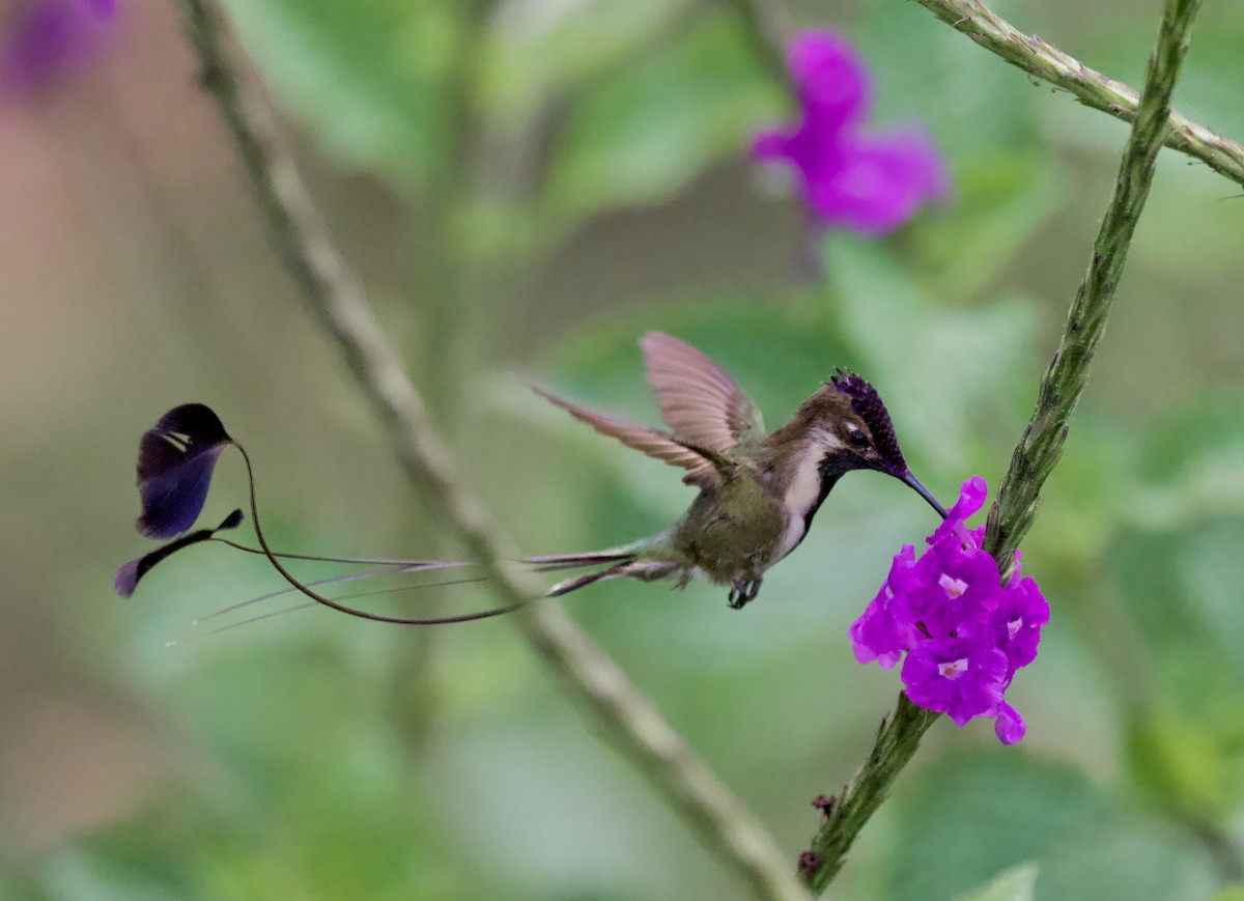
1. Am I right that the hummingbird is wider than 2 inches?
no
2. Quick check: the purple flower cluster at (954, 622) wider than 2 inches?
no
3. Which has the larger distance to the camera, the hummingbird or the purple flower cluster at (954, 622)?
the hummingbird
